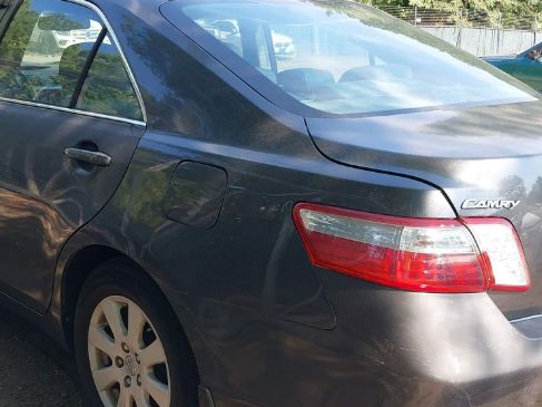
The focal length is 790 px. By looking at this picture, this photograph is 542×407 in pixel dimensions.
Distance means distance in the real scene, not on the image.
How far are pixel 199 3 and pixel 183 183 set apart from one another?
2.96ft

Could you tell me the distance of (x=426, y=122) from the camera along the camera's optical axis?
2411 mm

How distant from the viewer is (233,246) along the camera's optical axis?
223cm

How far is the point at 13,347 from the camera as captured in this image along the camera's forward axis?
3.70 m

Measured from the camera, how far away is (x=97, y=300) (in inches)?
109

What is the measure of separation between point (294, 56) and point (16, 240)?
132 centimetres

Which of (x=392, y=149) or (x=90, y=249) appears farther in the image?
(x=90, y=249)

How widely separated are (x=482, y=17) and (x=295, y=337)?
47315 mm

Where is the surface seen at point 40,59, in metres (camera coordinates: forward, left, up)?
(3.28, 0.95, 0.59)

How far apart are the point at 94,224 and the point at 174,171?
42cm

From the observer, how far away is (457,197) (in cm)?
201

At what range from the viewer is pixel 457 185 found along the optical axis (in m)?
2.02

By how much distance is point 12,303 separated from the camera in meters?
3.30

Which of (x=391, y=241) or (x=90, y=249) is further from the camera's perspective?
(x=90, y=249)

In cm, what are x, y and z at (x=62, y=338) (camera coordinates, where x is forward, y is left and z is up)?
(304, 81, -53)

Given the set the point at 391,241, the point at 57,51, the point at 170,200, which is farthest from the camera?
the point at 57,51

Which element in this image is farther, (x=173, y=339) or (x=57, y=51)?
(x=57, y=51)

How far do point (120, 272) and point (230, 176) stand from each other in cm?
61

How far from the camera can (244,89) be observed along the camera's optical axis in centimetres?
244

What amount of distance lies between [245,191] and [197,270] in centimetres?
28

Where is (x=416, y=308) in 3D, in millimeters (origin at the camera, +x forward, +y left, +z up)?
(1977, -362, -261)

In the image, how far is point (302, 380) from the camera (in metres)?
2.13

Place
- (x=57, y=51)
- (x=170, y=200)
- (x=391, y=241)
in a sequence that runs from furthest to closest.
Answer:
(x=57, y=51) → (x=170, y=200) → (x=391, y=241)
